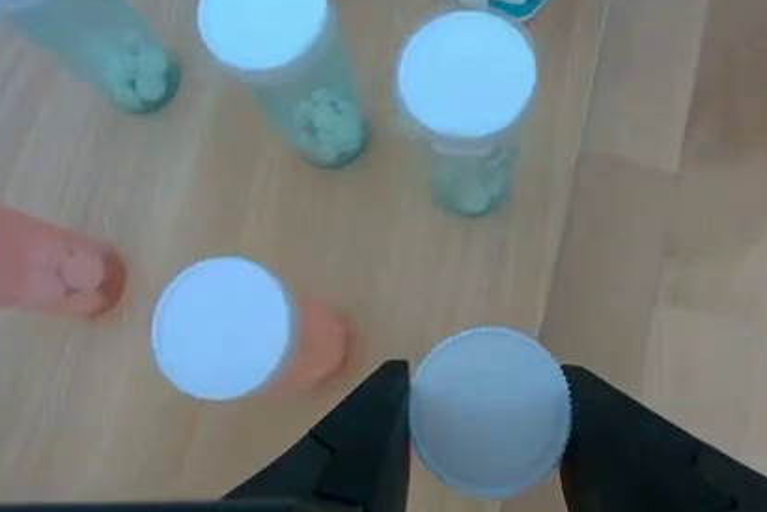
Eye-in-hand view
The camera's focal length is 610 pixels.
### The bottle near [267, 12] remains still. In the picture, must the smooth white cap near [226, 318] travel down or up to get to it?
up

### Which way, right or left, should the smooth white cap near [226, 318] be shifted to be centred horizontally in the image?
right

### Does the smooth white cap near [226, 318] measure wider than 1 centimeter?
yes

